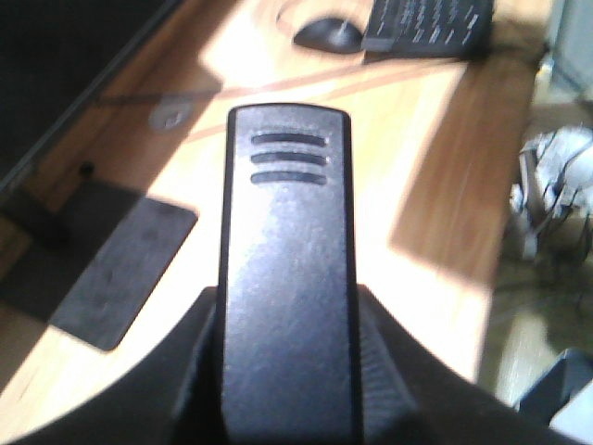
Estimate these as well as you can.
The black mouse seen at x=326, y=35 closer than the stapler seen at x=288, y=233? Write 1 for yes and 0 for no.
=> 0
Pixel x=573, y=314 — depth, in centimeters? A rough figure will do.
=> 113 centimeters.
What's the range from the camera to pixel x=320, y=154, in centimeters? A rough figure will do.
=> Looks like 10 centimeters.
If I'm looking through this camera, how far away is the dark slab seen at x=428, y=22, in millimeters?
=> 560 millimeters from the camera.
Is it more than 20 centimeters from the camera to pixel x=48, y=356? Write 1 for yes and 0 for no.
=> 1
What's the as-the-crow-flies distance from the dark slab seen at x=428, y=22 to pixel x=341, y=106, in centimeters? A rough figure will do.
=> I get 15 centimeters.
